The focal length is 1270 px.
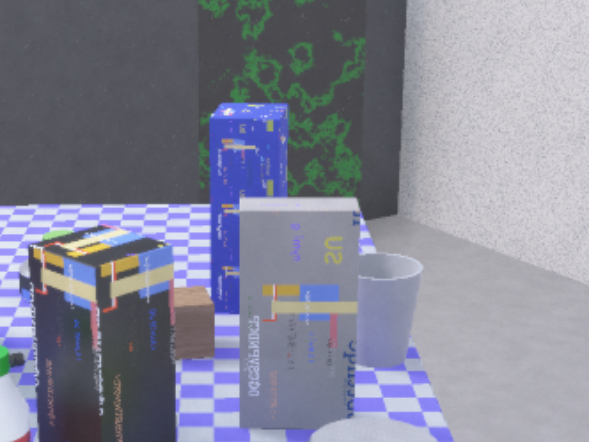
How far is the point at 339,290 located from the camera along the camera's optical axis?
98.4 centimetres

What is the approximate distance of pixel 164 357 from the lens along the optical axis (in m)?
0.845

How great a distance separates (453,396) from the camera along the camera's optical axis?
2.871 metres

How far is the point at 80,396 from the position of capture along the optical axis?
2.698 ft

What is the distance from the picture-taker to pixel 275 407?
3.313 ft

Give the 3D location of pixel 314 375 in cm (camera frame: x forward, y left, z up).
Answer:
(100.3, -1.6, -12.1)

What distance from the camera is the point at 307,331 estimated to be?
992 millimetres

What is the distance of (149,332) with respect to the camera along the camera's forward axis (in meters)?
0.830

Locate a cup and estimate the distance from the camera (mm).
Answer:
[385,307], 1118 mm

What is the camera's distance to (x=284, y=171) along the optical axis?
127.0 centimetres
